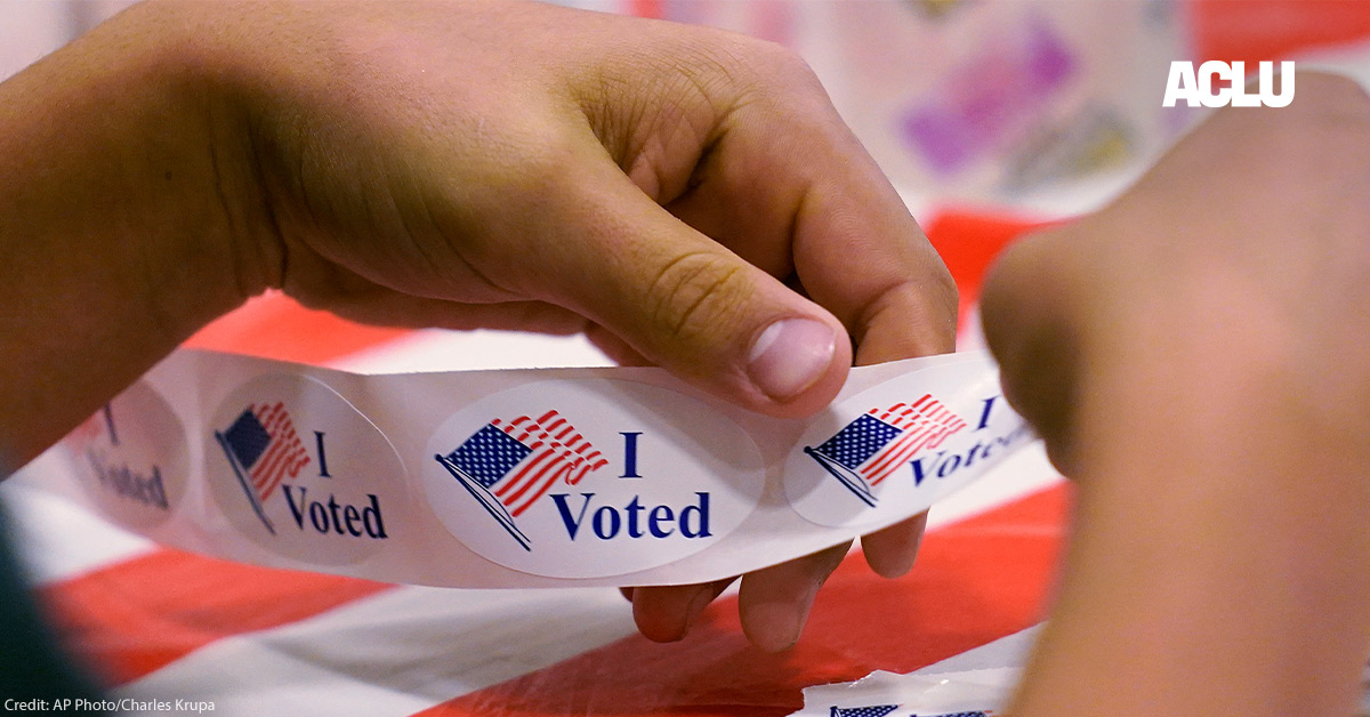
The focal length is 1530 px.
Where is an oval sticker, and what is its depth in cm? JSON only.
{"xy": [589, 476], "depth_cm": 22.4}
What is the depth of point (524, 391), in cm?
22.3
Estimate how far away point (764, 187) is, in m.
0.26
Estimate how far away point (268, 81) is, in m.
0.24
